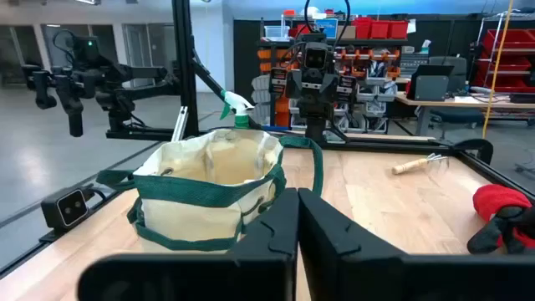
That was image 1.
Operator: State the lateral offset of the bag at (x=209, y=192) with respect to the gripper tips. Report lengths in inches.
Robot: 2.3 inches to the left.
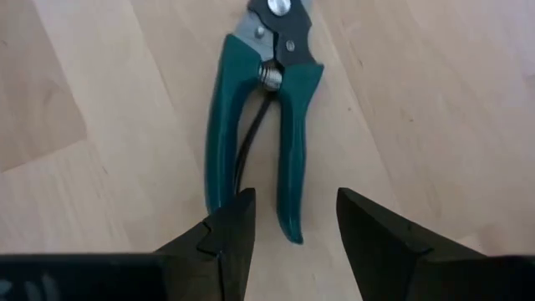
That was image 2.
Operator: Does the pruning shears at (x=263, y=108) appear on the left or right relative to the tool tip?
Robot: Left.
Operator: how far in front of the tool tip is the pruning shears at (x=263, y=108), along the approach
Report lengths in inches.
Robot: 2.0 inches.
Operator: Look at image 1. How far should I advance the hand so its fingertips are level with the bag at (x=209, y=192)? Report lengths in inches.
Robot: 3.8 inches.
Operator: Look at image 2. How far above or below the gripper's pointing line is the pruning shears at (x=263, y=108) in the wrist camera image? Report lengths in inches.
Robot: 1.0 inches up.
